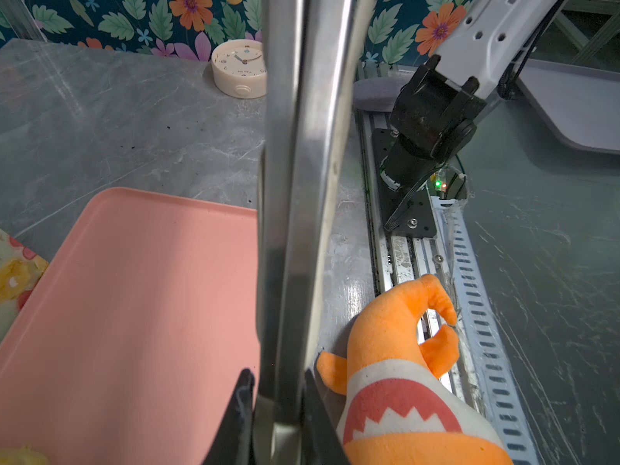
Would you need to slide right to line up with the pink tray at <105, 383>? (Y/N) N
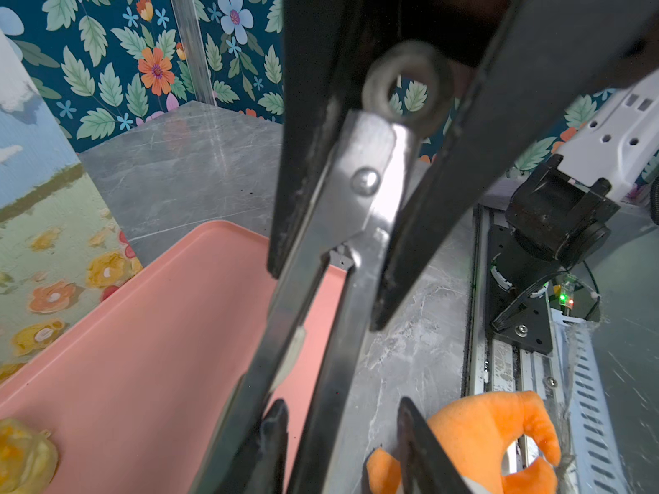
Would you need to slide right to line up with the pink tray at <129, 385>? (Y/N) N
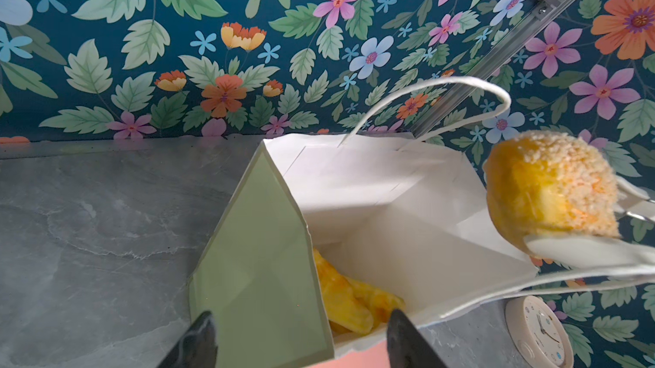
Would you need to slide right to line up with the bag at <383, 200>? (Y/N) Y
